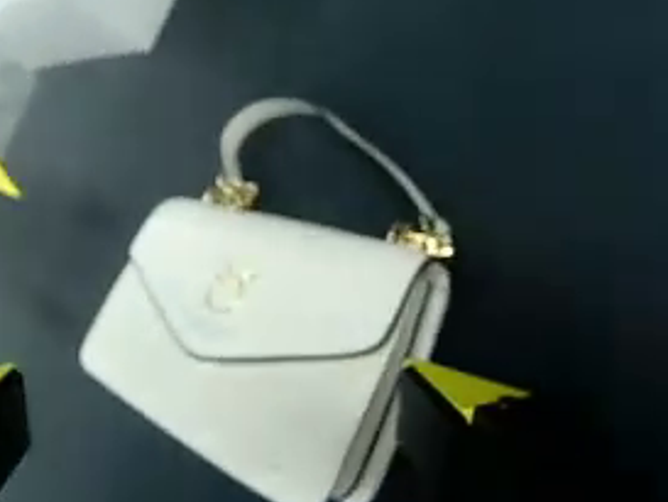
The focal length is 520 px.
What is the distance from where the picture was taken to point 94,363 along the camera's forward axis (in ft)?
0.999

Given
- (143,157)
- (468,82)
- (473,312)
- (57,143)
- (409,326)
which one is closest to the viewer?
(409,326)

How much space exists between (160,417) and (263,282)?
0.096 m

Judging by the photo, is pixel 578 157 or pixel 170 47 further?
pixel 170 47

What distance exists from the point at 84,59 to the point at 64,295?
34.3 centimetres

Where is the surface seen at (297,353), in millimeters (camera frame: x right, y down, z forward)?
(-16, 48, 238)

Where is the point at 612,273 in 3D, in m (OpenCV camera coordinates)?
(0.141, 0.015, 0.234)

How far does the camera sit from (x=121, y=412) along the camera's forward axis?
36.1 centimetres

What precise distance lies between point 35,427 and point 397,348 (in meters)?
0.368

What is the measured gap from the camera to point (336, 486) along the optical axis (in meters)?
0.213

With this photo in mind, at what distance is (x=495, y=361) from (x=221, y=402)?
13.9 cm

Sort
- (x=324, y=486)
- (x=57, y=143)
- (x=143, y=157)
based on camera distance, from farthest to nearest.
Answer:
(x=57, y=143), (x=143, y=157), (x=324, y=486)

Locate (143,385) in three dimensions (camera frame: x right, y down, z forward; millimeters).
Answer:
(-106, 81, 280)

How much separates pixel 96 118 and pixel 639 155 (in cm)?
52.8

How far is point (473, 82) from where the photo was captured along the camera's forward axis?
304 mm

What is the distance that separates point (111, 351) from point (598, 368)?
0.277m

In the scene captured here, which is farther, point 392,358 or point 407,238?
point 407,238

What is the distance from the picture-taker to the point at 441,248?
0.266 metres

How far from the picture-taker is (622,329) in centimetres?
22.3

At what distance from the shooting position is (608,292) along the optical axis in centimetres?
23.3

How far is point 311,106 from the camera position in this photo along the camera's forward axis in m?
0.359

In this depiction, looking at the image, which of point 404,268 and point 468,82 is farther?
point 468,82

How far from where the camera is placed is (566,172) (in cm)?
26.0
